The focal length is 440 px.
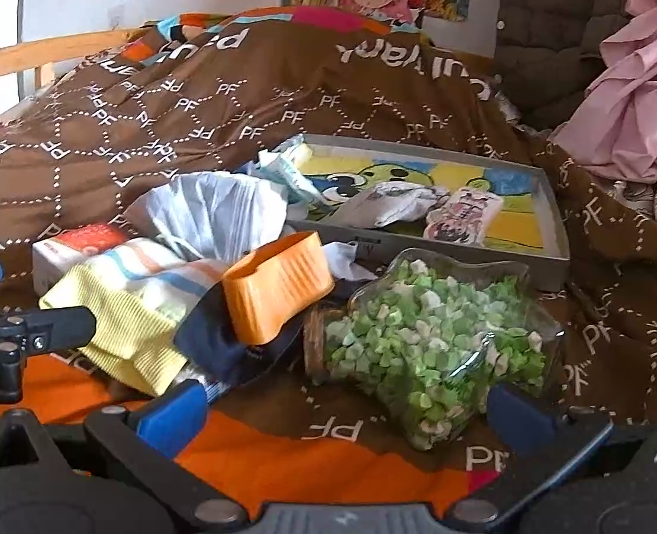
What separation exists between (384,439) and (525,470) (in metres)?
0.198

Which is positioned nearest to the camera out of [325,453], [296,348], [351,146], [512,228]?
[325,453]

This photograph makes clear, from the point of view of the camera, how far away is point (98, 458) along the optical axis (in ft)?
0.239

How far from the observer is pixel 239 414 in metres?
0.258

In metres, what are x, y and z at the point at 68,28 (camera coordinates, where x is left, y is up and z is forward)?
(0.932, 0.851, 1.195)

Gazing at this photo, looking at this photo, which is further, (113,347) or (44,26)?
(44,26)

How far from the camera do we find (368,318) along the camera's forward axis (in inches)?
11.26

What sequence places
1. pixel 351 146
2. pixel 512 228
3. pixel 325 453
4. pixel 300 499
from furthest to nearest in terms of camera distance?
1. pixel 351 146
2. pixel 512 228
3. pixel 325 453
4. pixel 300 499

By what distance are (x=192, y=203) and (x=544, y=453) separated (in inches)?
12.01

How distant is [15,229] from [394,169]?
1.572 feet

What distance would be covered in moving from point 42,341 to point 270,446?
0.453 ft

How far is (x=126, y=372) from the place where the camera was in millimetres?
241

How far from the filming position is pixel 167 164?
0.554m

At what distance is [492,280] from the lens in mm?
304

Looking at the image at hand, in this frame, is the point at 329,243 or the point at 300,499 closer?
the point at 300,499

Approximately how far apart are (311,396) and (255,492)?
0.290 feet

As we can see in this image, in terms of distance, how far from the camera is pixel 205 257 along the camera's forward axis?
334 millimetres

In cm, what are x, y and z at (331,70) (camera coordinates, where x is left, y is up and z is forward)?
(-0.3, 34.7, 72.3)

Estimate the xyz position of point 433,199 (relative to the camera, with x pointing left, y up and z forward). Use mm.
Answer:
(-108, 70, 442)

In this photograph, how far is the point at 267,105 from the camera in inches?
26.03

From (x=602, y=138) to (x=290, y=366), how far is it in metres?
0.507

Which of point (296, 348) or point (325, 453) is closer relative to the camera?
point (325, 453)

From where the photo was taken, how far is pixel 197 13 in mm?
1067
